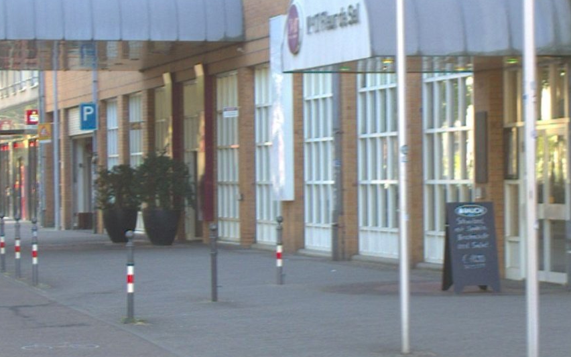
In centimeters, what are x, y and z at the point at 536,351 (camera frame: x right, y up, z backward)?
(217, -149, -1998)

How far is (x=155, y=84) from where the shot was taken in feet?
201

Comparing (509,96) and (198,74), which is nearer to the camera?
(509,96)

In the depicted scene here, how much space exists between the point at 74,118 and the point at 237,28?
31.2 m

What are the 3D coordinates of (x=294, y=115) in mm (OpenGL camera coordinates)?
(180, 1261, -46666)

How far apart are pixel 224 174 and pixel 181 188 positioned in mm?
1011

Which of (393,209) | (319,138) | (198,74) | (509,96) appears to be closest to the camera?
(509,96)

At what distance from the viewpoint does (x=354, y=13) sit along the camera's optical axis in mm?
29949

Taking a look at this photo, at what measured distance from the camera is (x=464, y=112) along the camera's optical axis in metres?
35.7

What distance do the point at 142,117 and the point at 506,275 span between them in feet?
113

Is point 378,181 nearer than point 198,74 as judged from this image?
Yes

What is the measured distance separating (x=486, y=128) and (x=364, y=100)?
19.8 ft

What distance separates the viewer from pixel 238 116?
5161 centimetres

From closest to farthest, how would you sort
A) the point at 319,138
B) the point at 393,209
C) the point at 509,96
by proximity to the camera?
the point at 509,96
the point at 393,209
the point at 319,138

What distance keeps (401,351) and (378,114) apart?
19386 millimetres

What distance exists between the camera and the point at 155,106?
2469 inches

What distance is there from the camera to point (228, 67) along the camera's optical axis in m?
51.5

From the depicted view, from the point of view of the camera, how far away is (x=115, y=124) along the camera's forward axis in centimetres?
6683

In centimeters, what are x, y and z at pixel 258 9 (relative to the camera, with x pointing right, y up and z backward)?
(-57, 350, -4787)

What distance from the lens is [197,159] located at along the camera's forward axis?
170 feet

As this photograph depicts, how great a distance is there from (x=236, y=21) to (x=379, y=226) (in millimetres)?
9053

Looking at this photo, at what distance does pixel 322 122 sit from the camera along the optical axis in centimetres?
4380

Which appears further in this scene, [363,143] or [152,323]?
[363,143]
